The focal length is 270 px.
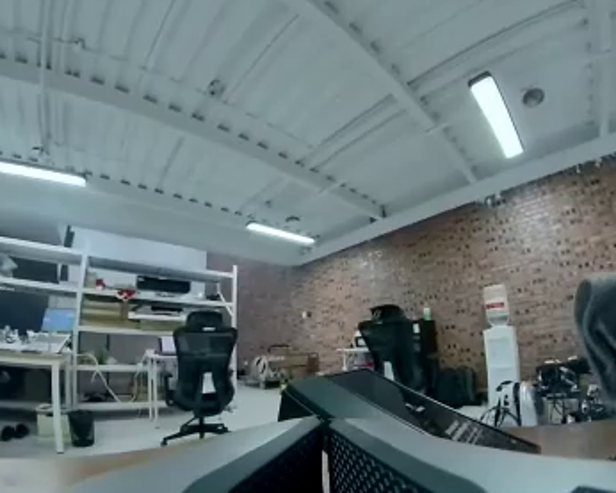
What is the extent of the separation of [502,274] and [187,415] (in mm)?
4254

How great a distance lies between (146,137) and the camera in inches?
103.69

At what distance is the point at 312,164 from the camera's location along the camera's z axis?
3.326 metres

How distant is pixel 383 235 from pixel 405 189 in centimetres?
88.3

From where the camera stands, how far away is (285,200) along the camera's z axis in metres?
4.064

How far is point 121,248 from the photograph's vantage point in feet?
13.776

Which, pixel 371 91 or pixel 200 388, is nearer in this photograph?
pixel 200 388

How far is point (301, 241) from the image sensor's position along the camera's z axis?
485.1 centimetres

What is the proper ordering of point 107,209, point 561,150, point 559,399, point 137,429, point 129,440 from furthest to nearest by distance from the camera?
point 107,209, point 561,150, point 137,429, point 129,440, point 559,399

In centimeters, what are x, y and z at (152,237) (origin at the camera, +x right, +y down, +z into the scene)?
(-258.2, -19.8, 421.4)

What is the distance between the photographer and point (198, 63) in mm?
1937

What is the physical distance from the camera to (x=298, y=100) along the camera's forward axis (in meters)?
2.389

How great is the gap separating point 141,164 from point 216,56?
1775mm

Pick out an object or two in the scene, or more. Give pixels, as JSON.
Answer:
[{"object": "cloth", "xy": [600, 317]}, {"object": "phone", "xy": [410, 404]}]

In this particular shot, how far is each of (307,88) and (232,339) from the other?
222.7 centimetres

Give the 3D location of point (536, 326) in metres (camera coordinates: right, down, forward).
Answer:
(2.655, 0.860, 2.389)

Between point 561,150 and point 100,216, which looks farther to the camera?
point 100,216

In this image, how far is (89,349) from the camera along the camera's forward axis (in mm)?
2609
